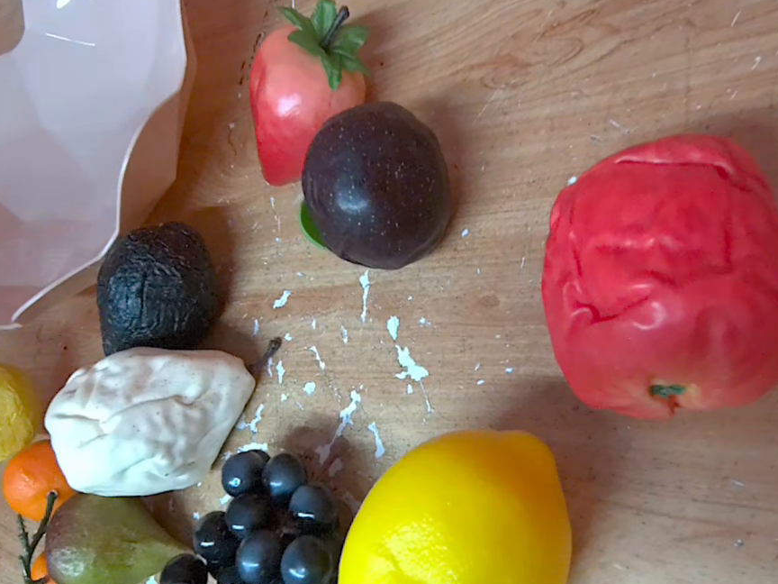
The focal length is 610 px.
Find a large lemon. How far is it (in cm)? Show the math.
Location: (457, 540)
Edges: (339, 569), (568, 569)
Size in pixels = 568 - 339 = 229 px
True size ≈ 7.0 cm
Distance from the camera = focal length * true size / size in pixels = 610 * 7.0 / 229 = 18.6 cm
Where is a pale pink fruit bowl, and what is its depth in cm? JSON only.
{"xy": [67, 108], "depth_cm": 45.7}
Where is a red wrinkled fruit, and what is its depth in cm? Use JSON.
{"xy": [673, 311], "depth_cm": 14.4}
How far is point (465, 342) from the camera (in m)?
0.252
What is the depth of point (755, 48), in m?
0.215
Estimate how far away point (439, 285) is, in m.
0.265
